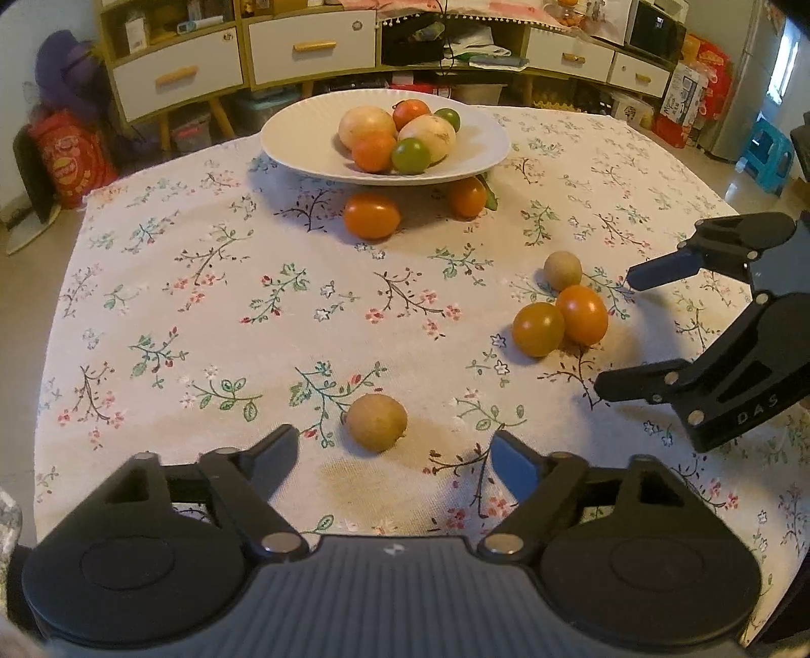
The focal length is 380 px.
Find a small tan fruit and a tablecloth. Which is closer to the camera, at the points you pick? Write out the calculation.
Small tan fruit: at (377, 421), depth ~ 15.3 cm
Tablecloth: at (202, 314), depth ~ 20.5 cm
Compare the depths: 15.3 < 20.5
Closer to the camera: small tan fruit
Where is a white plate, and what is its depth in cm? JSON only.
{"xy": [303, 136], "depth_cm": 28.9}
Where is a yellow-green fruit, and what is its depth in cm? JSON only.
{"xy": [537, 329], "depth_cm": 18.7}
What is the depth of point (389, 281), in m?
0.23
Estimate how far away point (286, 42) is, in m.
0.74
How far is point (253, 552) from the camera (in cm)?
5.8
